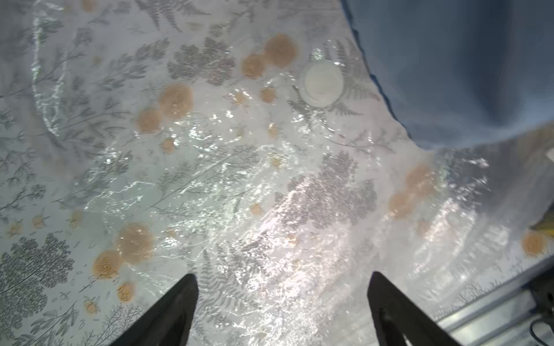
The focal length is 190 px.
Q: Estimate how far the crinkled vacuum bag at pixel column 240, row 179 sits to the left or right of the gripper tips. Tell me briefly.
A: Looks like 4.9 centimeters to the left.
Q: What distance along the pointing axis separates the jaws from the crinkled vacuum bag at pixel column 240, row 179? Tell me briefly.
A: 15.2 centimeters more.
